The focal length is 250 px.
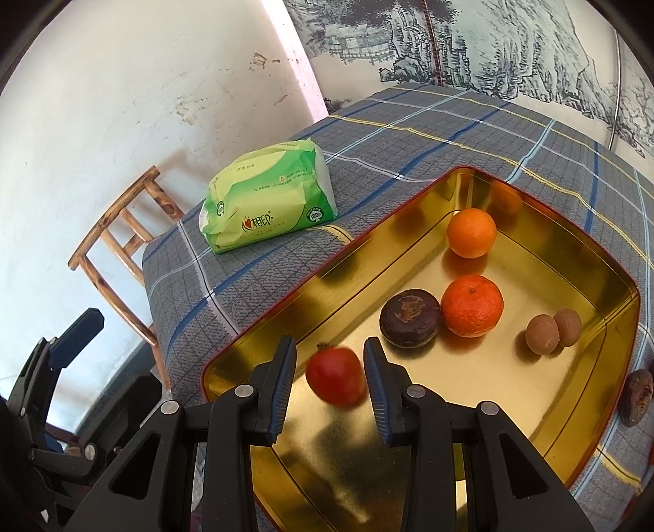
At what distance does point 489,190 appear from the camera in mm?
153

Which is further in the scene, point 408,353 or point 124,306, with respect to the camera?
point 124,306

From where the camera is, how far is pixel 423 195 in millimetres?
155

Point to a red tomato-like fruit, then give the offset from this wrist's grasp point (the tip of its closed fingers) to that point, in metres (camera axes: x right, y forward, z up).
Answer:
(336, 377), offset (0.003, -0.004, -0.016)

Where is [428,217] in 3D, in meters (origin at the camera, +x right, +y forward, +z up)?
(0.075, 0.175, 0.045)

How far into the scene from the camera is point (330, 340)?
6.58 inches

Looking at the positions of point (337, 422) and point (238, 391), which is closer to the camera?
point (238, 391)

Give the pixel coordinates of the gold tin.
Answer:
(613, 311)

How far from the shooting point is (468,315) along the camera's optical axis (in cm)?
12.2

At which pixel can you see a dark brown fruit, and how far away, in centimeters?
(410, 318), 13.6 centimeters

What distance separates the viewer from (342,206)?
243 mm

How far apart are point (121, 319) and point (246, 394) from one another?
43.31 inches

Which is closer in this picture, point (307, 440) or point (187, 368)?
point (307, 440)

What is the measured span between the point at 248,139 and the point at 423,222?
88.3cm

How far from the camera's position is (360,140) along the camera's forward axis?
1.047ft

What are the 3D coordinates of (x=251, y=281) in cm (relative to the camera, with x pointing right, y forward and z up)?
(-5.8, 18.6, -0.3)

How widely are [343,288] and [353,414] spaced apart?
8.0 centimetres

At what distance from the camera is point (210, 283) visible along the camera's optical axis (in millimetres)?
199

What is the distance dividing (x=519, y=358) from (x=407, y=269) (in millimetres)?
105

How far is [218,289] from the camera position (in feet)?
0.621
